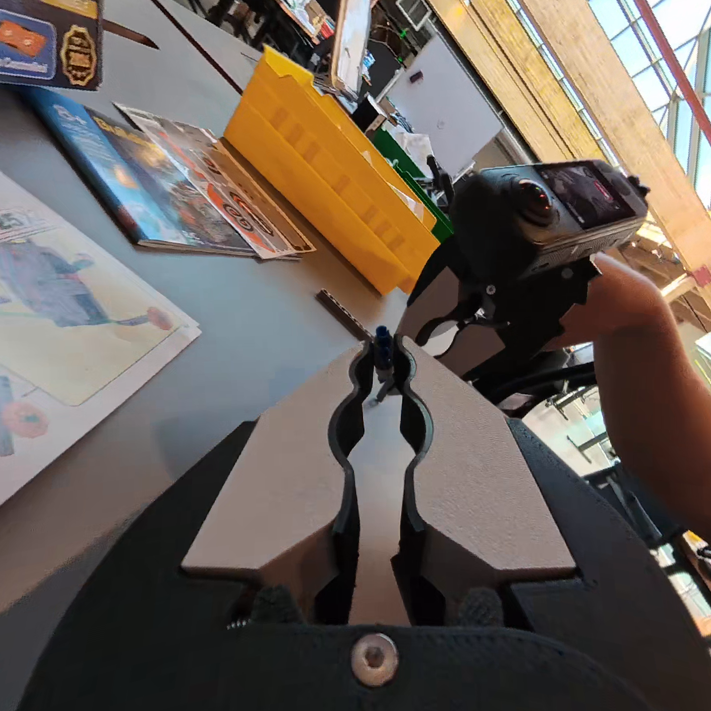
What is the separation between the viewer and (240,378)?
24.3 cm

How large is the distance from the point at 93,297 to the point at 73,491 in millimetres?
100

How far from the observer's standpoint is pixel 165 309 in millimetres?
234

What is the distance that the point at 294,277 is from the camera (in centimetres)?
38.8

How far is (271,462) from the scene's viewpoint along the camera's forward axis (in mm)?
85

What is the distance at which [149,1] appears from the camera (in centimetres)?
63.1

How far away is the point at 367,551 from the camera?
0.729ft

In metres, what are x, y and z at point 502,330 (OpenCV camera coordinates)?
(0.091, -0.013, 0.238)

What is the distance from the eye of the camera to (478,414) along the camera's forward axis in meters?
0.094

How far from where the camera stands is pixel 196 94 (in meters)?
0.520

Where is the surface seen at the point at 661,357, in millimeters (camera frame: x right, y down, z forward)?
(222, 3, 272)

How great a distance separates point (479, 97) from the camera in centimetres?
344.0

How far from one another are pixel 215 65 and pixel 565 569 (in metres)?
0.880

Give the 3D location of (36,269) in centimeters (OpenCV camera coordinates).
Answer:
(-13.9, -3.6, 19.3)

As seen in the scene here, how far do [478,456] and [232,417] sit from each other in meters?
0.164
